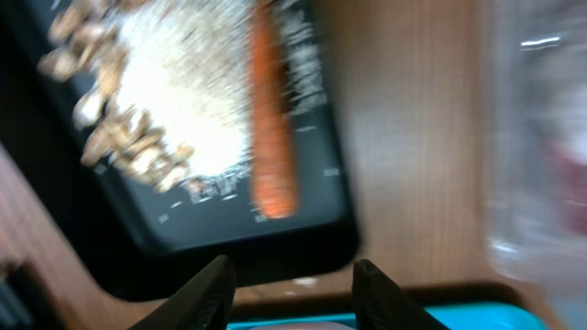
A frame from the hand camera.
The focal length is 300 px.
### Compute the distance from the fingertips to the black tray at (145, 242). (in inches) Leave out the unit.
7.3

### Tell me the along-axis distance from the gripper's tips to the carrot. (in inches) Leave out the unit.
3.4

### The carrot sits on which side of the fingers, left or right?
left

